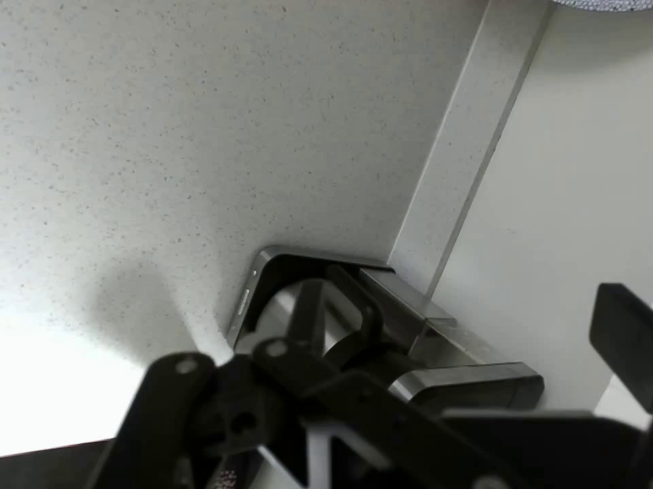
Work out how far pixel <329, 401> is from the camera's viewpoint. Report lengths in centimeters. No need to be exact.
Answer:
Roughly 9 centimeters.
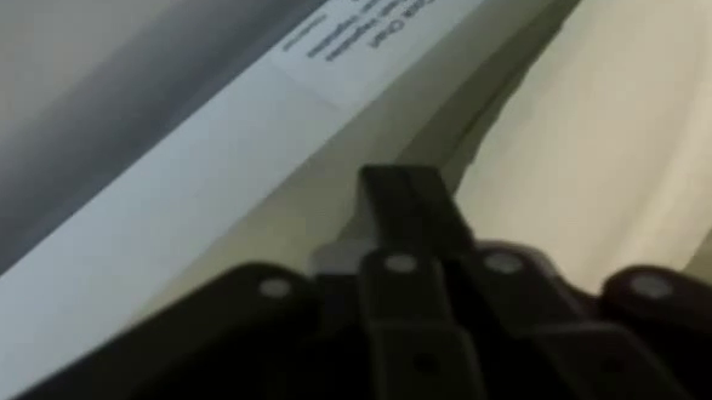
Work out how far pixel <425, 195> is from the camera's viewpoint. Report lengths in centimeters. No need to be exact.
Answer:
Roughly 16 centimeters.
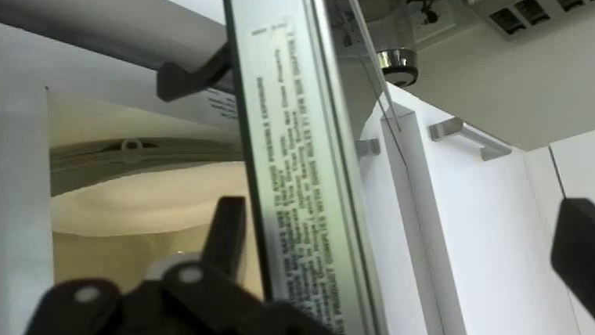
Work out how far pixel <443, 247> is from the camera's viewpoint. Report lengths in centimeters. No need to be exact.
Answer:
Roughly 54 centimeters.
